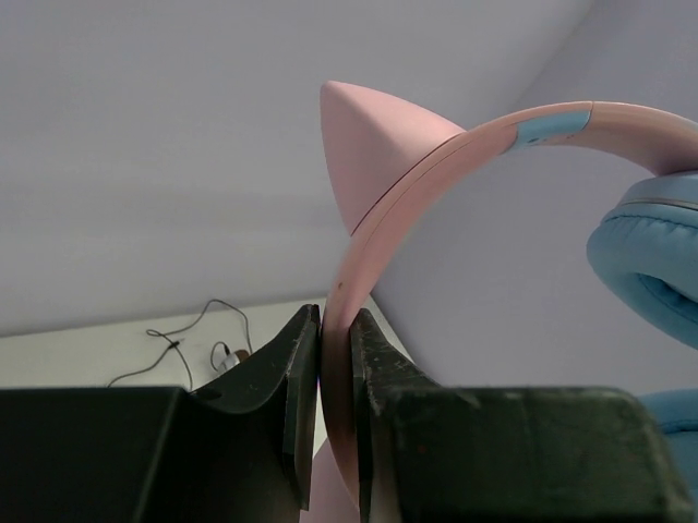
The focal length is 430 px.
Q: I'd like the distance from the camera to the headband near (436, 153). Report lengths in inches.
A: 4.8 inches
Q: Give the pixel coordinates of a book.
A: book not visible
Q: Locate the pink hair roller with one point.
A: pink hair roller not found
